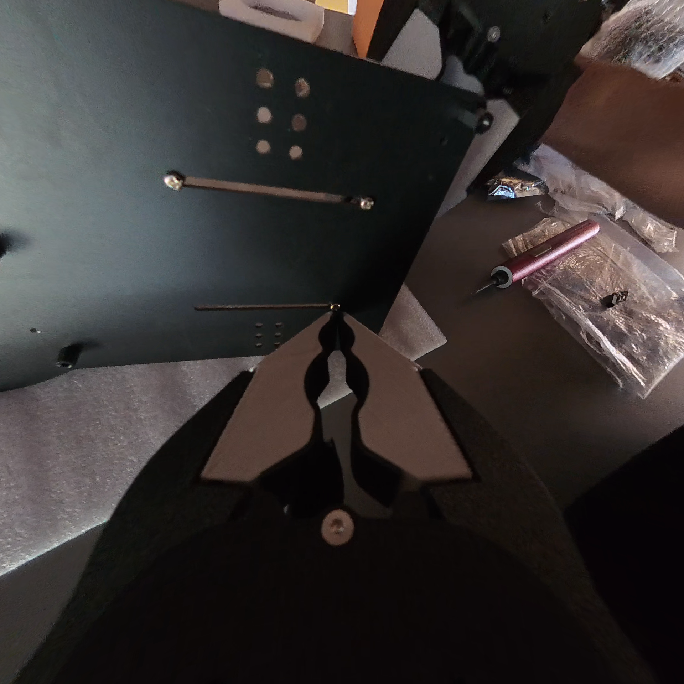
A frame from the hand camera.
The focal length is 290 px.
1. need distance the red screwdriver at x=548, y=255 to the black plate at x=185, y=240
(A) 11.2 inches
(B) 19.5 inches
A
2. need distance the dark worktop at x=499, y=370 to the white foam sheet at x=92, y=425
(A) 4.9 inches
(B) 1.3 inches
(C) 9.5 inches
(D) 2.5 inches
C
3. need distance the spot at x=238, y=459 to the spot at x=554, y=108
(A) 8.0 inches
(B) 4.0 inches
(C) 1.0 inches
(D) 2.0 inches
A
